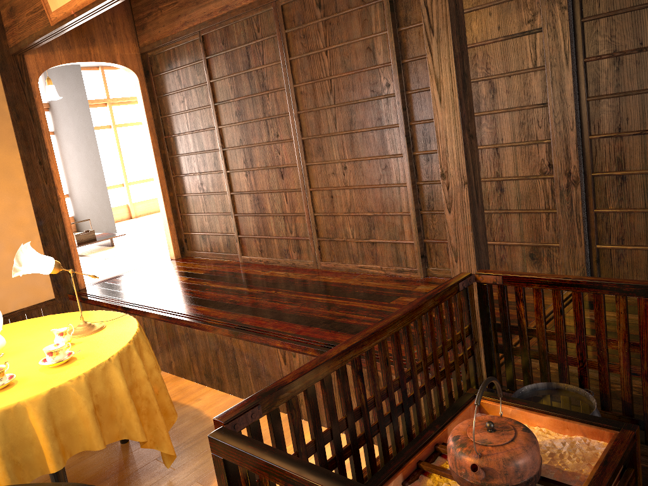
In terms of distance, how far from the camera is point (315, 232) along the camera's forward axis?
428cm

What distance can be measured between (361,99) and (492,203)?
1.11 m

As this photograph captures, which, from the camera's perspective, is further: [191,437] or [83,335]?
[191,437]

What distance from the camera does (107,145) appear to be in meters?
13.8

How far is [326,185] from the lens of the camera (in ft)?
13.5

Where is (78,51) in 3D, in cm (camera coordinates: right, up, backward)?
(-213, 152, -488)

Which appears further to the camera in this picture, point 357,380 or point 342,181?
point 342,181

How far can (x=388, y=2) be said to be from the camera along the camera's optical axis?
340cm

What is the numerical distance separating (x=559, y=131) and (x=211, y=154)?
3.09 metres

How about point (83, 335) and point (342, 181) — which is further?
point (342, 181)

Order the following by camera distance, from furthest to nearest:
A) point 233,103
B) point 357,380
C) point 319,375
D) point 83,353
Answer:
point 233,103
point 83,353
point 357,380
point 319,375

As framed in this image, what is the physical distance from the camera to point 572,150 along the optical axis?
2877 mm

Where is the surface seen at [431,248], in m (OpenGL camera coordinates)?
(0.70, -0.14, -3.69)

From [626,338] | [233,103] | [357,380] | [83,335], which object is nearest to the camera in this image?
[357,380]

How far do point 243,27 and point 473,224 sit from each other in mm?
2962

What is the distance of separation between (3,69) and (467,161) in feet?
13.2

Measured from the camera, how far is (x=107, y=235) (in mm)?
7236

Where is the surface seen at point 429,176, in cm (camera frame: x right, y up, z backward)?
(67, 32, -357)

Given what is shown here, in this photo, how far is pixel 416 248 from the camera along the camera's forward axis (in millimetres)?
3685

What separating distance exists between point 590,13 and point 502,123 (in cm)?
69

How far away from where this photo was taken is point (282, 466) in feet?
3.28

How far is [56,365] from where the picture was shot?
7.80 feet

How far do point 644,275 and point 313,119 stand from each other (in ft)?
7.63
